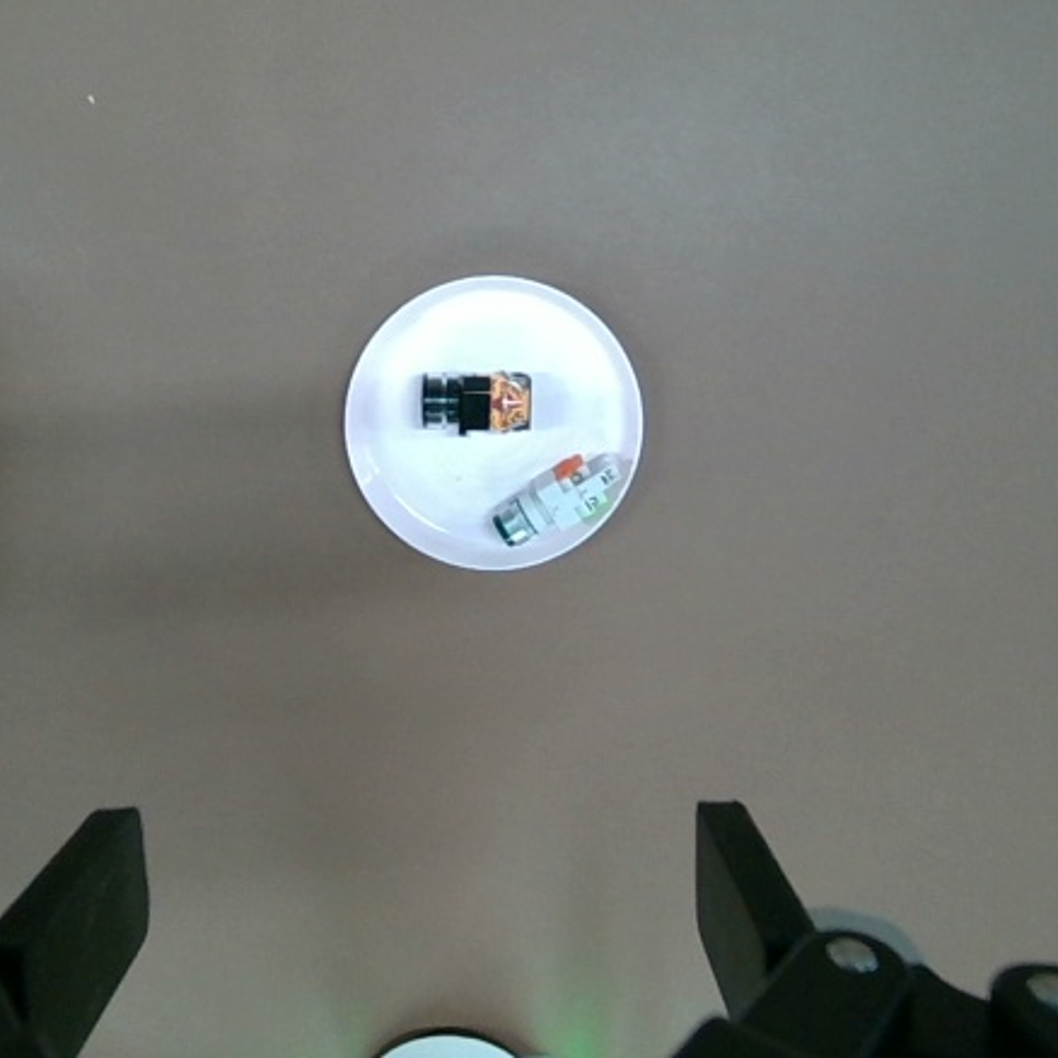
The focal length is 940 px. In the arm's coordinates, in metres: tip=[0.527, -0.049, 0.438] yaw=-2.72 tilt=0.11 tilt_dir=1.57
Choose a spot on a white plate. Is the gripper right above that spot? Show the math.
White plate: pixel (431, 501)
Going straight down, the gripper lands at: (487, 429)
Offset right in the picture ≈ -0.036 m
Offset up in the picture ≈ -0.046 m
Picture right, in the arm's axes = (cos(yaw), sin(yaw)) = (cos(-2.72), sin(-2.72)) = (-0.912, -0.409)
Picture up, in the arm's axes = (-sin(yaw), cos(yaw)) = (0.409, -0.912)
Move = offset right · picture right + offset up · picture up = -0.036 · (-0.912, -0.409) + (-0.046) · (0.409, -0.912) = (0.014, 0.057) m
Target = tip + move = (0.527, -0.049) + (0.014, 0.057) = (0.541, 0.008) m
Length of the move = √(0.014² + 0.057²) = 0.059 m
Lined up (within 0.02 m)? 0.059 ≥ 0.02, so no
